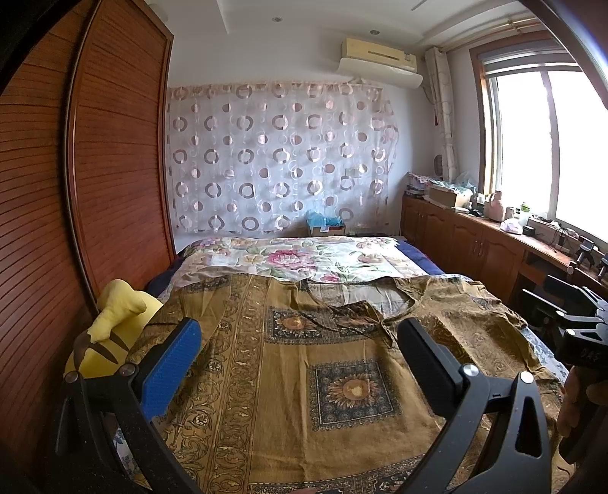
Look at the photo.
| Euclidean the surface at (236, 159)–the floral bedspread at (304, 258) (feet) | 4 |
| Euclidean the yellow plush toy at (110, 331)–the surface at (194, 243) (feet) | 3 |
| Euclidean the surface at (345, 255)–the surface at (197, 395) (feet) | 4 |
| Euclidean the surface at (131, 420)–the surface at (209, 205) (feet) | 7 |
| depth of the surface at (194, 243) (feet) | 4 |
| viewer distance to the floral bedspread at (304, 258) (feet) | 4 |
